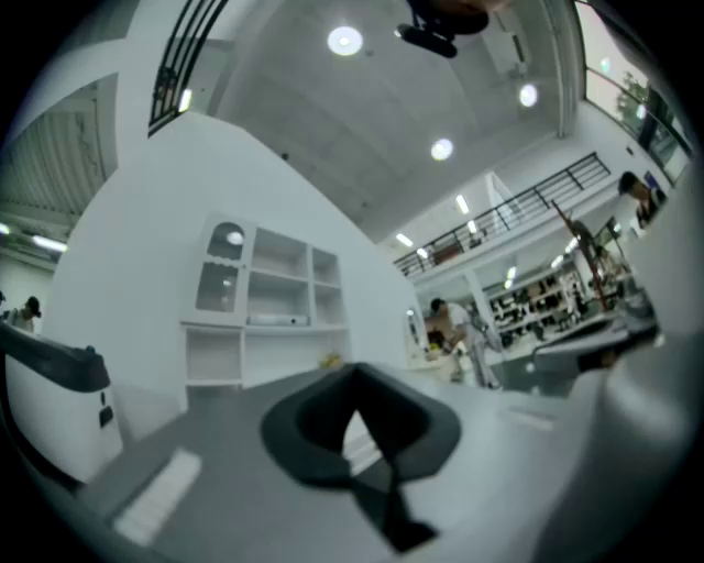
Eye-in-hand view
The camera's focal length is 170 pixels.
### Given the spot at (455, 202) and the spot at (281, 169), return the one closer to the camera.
spot at (281, 169)

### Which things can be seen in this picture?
There are people, a white shelving unit, a grey surface, ceiling lights, dark railings, a window and a dark gripper.

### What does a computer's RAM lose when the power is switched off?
The data stored in it

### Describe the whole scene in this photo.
A wide fisheye view shows a bright, high-ceilinged indoor space with white walls, round ceiling lights and an upper level with a dark railing. A white shelving unit stands behind a grey surface, and a dark gripper is in the foreground. A few people wearing dark caps are around the room, near work areas and equipment.

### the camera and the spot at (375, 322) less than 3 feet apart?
no

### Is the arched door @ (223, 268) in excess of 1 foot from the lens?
yes

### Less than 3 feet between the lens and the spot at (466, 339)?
no

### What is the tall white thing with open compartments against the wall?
It is a white cabinet with open shelves.

